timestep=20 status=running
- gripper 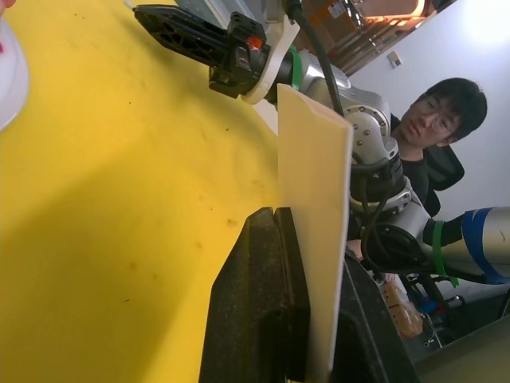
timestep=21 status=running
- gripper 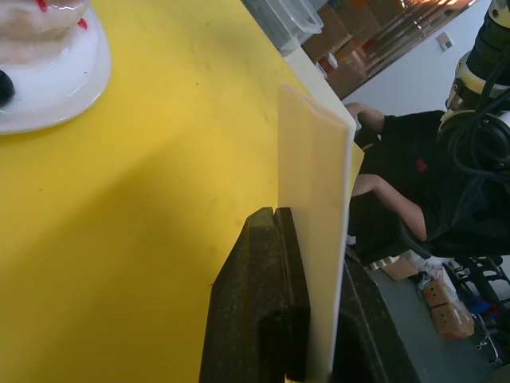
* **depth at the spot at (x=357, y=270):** 0.066 meters
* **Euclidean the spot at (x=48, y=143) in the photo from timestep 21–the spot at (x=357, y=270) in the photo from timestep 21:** 0.113 meters
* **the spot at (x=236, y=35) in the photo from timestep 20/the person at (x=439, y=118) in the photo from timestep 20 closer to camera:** the spot at (x=236, y=35) in the photo from timestep 20
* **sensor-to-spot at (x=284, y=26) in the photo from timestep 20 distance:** 0.252 meters
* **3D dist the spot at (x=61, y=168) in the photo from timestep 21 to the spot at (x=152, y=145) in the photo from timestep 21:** 0.043 meters
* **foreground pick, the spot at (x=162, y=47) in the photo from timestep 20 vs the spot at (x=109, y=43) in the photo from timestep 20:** the spot at (x=109, y=43) in the photo from timestep 20
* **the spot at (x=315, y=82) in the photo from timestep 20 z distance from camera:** 0.292 meters
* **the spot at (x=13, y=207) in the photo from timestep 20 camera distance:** 0.118 meters
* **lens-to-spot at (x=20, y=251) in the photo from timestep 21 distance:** 0.088 meters
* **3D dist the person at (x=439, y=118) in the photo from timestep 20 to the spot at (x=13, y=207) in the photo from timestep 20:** 1.106 meters
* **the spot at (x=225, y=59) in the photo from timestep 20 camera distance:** 0.271 meters
